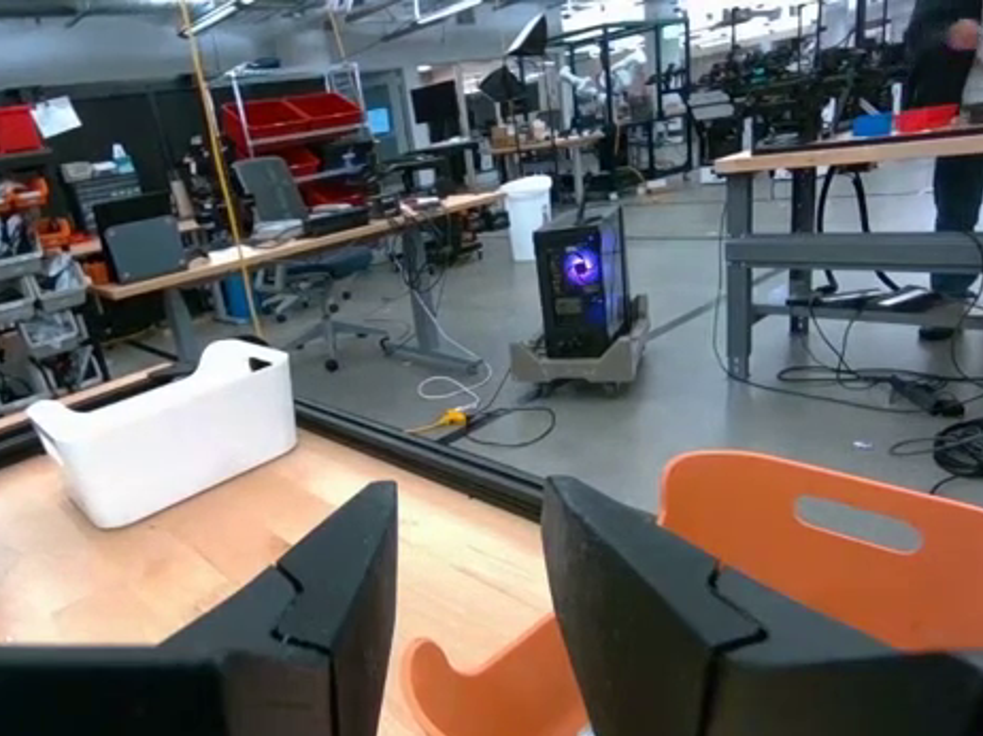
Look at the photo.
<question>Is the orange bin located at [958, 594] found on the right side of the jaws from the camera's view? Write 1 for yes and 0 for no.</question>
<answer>1</answer>
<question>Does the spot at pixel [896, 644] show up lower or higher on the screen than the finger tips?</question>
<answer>In the picture, the spot at pixel [896, 644] appears lower than the finger tips.</answer>
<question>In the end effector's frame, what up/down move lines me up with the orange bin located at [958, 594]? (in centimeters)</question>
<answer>It's 10 centimeters down in the gripper's frame.</answer>
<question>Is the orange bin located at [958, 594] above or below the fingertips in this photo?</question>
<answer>The orange bin located at [958, 594] appears below the fingertips in the photo.</answer>
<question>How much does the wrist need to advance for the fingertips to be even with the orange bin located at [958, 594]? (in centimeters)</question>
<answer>That'd be 11 centimeters.</answer>
